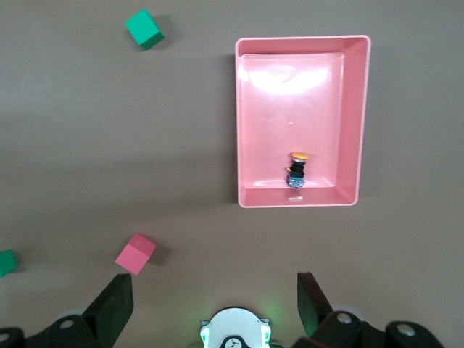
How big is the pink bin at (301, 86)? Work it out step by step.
Real span: about 32.3 cm
Edges: (302, 37), (305, 206)
Span in the image = sqrt((305 - 302)^2 + (206 - 37)^2) = 169 px
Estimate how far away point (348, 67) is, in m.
0.576
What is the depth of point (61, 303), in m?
0.751
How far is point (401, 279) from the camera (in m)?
0.722
